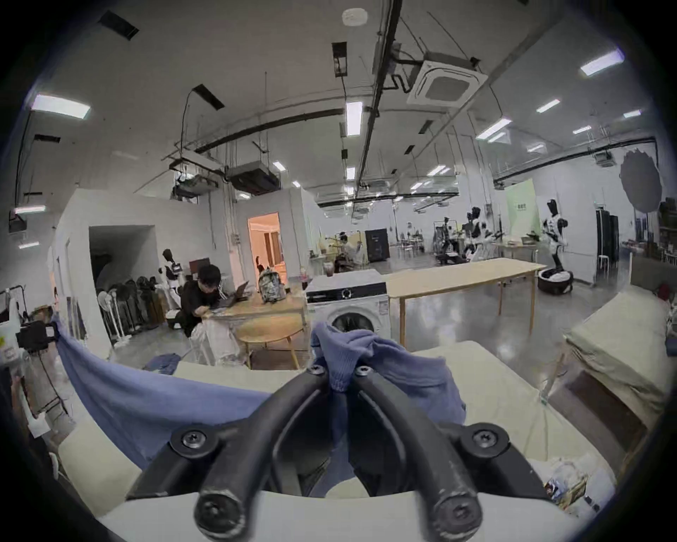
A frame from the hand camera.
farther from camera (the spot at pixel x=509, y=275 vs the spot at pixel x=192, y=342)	The spot at pixel x=192, y=342.
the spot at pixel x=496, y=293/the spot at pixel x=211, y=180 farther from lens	The spot at pixel x=211, y=180.
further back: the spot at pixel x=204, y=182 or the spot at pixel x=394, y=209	The spot at pixel x=394, y=209.
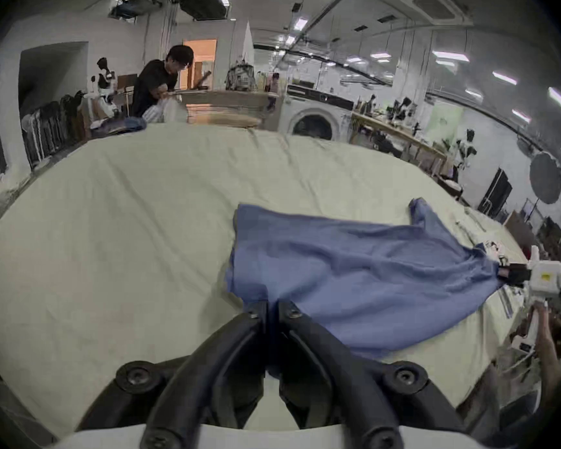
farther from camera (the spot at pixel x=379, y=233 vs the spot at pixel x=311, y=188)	The spot at pixel x=311, y=188.
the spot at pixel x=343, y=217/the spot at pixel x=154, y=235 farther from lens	The spot at pixel x=343, y=217.
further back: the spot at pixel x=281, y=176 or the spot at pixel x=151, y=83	The spot at pixel x=151, y=83.
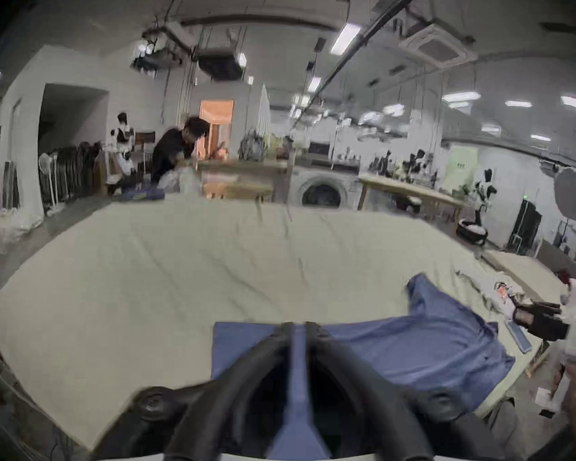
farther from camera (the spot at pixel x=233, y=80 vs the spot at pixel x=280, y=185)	The spot at pixel x=233, y=80.
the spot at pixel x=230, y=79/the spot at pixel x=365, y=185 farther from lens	The spot at pixel x=230, y=79.
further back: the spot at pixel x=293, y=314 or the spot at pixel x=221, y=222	The spot at pixel x=221, y=222.
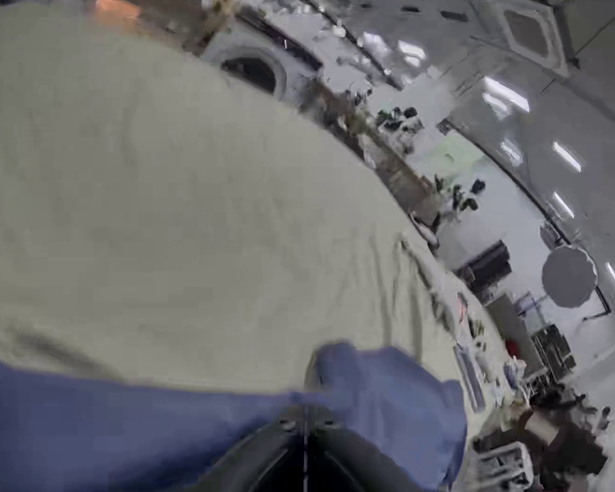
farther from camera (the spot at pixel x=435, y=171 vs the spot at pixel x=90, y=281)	The spot at pixel x=435, y=171.
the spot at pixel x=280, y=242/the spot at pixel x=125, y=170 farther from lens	The spot at pixel x=280, y=242.
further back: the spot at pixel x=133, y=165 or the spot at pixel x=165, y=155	The spot at pixel x=165, y=155.
